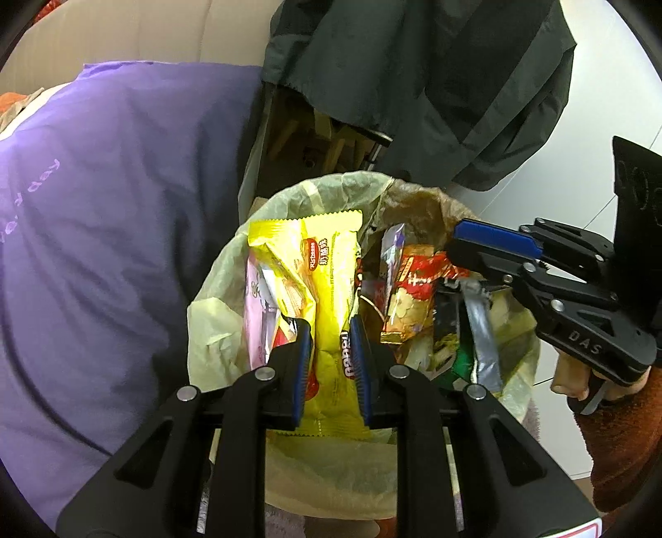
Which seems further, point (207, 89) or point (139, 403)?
point (207, 89)

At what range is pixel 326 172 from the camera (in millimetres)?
940

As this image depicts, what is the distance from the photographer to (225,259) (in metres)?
0.14

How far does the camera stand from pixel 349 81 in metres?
0.34

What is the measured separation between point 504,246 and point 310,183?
0.14 m

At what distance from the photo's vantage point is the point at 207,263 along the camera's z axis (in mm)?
192

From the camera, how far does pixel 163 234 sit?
6.21 inches

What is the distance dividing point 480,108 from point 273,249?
417 millimetres

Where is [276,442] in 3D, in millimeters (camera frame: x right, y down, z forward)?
(-23, 80, 91)

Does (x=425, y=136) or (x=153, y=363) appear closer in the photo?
(x=153, y=363)

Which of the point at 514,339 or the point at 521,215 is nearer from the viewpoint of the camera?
the point at 514,339

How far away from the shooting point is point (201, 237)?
191mm

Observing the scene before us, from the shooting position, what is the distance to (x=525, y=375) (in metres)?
0.10

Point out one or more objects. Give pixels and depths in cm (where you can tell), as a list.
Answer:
- trash bin (232, 265): 14.2 cm
- rust-brown sleeve (612, 447)
- yellow snack wrapper (327, 265): 12.8 cm
- pink packet (257, 315): 12.9 cm

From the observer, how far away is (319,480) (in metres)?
0.08

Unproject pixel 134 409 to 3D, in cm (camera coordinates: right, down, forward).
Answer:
(-11.4, 8.5, 9.7)

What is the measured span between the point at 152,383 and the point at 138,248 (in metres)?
0.09

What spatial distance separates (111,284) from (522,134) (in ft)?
2.15
